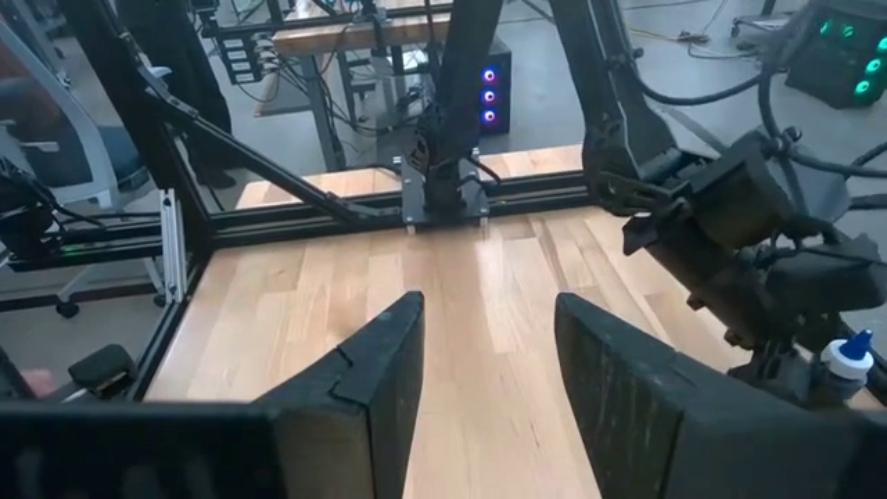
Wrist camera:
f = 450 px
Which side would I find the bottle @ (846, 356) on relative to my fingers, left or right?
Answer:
Right.
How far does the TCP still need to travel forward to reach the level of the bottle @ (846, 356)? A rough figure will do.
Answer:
8 in.
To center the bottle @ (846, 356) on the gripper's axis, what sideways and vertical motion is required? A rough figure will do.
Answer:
12 in right; 6 in down.
